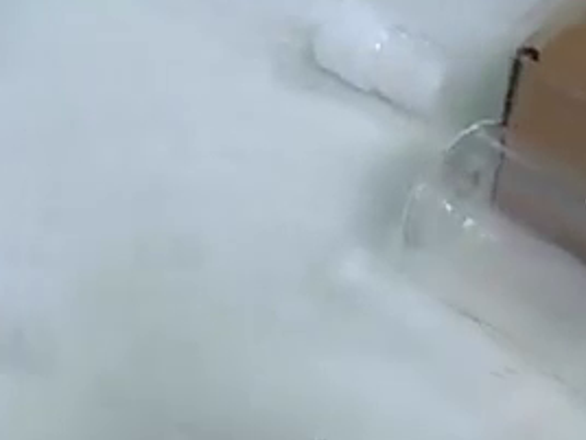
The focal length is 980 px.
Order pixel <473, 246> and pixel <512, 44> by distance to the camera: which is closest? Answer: pixel <473, 246>
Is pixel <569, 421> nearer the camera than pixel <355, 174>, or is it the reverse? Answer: pixel <569, 421>
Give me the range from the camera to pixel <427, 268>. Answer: 25.2 centimetres
